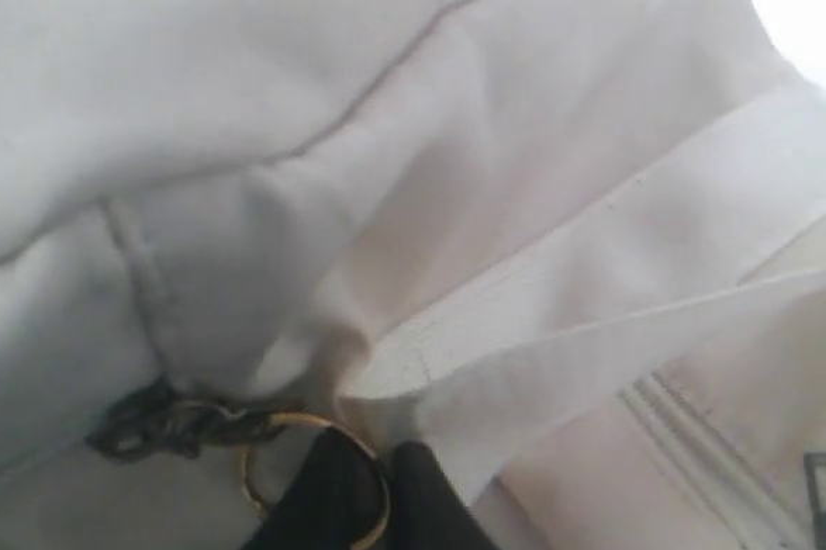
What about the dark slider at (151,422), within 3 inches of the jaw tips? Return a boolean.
True
